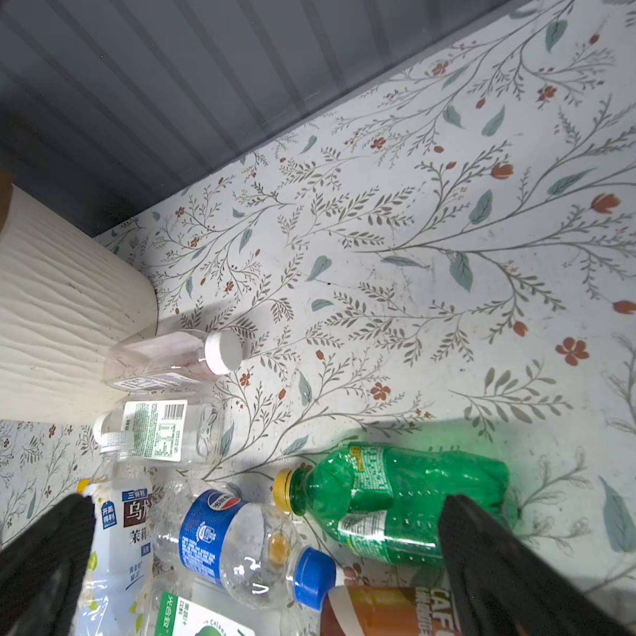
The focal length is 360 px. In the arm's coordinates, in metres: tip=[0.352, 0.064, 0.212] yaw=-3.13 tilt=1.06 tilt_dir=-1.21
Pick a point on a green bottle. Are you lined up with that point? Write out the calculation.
Green bottle: pixel (399, 495)
Going straight down, the gripper lands at: (407, 518)
Gap right in the picture: about -0.004 m
Gap up in the picture: about 0.011 m
Picture right, in the arm's axes = (cos(yaw), sin(yaw)) = (cos(-3.13), sin(-3.13)) = (-1.000, -0.012)
Picture up, in the arm's axes = (-sin(yaw), cos(yaw)) = (0.012, -1.000)
Move = gap right * picture right + gap up * picture up = -0.004 * (-1.000, -0.012) + 0.011 * (0.012, -1.000) = (0.004, -0.011) m
New position = tip + move = (0.352, 0.064) + (0.004, -0.011) = (0.356, 0.053) m
Distance to move = sqrt(0.004^2 + (-0.011)^2) = 0.012 m
Lined up (within 0.02 m)? 0.012 < 0.02, so yes
